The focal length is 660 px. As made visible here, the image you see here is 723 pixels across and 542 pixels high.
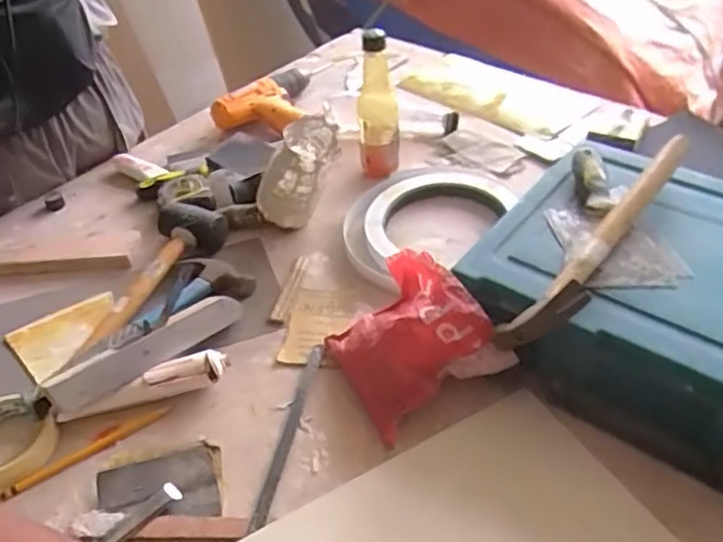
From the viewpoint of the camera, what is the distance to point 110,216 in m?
0.914

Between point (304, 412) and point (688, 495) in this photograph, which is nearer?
point (688, 495)

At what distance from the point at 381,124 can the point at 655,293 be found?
446 mm

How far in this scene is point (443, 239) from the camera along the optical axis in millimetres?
833

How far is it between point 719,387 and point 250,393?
42.4 cm

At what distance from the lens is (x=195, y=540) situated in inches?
21.81

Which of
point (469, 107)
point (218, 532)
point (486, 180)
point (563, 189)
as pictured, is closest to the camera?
point (218, 532)

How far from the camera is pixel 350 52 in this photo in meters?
1.211

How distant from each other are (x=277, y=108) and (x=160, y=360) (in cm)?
50.3

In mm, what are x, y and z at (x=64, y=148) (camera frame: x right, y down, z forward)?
(-425, -175, 940)

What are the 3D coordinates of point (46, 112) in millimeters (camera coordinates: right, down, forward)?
(-419, -211, 875)

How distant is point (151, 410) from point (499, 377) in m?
0.345

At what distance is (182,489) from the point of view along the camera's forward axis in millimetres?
586

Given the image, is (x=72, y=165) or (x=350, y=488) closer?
(x=350, y=488)

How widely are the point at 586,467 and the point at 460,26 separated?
1.426 m

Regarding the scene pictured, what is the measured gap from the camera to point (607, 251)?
0.607 meters

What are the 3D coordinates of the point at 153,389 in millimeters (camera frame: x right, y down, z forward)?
(-207, 118, 651)

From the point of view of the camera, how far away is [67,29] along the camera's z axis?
88.2cm

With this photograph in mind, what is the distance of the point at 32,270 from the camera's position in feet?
2.709

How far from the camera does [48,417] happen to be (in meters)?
0.635

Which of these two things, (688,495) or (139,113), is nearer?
(688,495)

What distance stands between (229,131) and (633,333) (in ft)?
2.297

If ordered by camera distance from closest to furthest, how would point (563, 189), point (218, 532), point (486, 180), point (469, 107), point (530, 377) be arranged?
point (218, 532)
point (530, 377)
point (563, 189)
point (486, 180)
point (469, 107)
